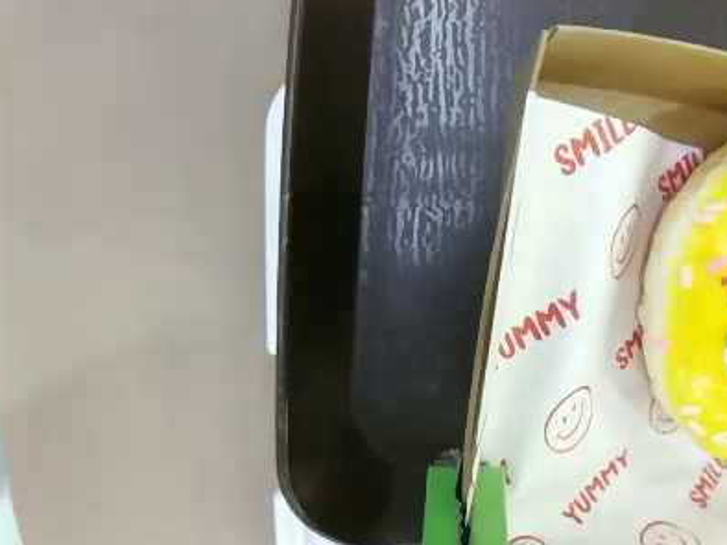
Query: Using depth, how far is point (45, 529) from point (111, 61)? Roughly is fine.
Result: 380 millimetres
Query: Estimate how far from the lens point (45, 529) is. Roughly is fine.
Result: 501 millimetres
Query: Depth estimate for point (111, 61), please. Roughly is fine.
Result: 421 millimetres
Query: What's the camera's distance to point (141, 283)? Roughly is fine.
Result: 446 millimetres
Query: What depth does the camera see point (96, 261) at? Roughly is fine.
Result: 448 millimetres
